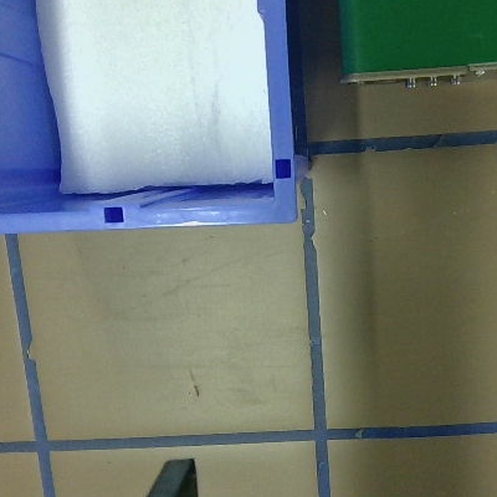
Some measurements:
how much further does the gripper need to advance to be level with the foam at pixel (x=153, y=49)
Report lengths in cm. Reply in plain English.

Measured along the approach axis, the fingertips are short of the foam at pixel (x=153, y=49) by 26.6 centimeters.

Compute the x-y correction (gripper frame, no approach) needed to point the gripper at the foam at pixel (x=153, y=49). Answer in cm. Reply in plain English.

The sideways and vertical offset from the gripper's axis to the foam at pixel (x=153, y=49) is 13.4 centimeters left and 18.1 centimeters up.

